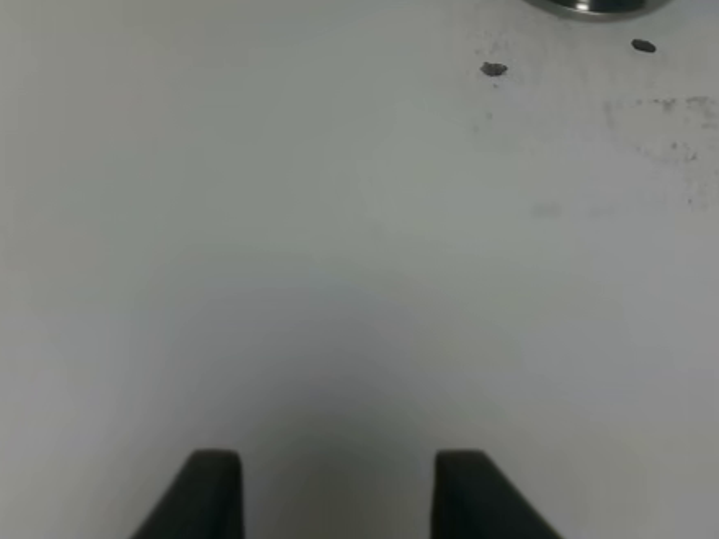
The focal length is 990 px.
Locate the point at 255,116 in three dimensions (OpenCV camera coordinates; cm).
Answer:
(-4.5, -6.6, 42.6)

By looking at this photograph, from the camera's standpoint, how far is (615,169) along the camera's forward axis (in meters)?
0.423

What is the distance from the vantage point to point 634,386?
0.367 metres

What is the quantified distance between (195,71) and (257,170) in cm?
6.3

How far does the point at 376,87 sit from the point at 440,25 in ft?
0.167

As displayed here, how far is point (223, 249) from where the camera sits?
38.8cm

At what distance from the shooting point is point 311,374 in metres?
0.361

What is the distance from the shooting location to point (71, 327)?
0.363 m

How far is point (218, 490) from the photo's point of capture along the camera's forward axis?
0.109 m

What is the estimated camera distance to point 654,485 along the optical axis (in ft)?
1.140

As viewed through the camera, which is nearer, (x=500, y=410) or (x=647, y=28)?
(x=500, y=410)

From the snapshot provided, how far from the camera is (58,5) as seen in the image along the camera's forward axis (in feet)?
1.494

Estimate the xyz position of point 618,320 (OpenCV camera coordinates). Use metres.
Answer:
(0.098, 0.019, 0.382)

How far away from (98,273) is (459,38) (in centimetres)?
20.1

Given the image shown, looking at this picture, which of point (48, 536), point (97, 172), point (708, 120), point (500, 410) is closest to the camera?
point (48, 536)

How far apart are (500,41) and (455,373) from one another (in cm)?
17.5

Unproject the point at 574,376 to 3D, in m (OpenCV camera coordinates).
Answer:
(0.078, 0.039, 0.368)

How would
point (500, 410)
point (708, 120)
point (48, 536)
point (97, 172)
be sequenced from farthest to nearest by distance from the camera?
1. point (708, 120)
2. point (97, 172)
3. point (500, 410)
4. point (48, 536)

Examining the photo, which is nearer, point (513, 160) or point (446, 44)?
point (513, 160)

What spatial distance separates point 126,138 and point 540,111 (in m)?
0.180

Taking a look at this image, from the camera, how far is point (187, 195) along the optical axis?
40.1cm

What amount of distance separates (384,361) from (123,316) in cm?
9.9

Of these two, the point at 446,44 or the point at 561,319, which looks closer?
the point at 561,319
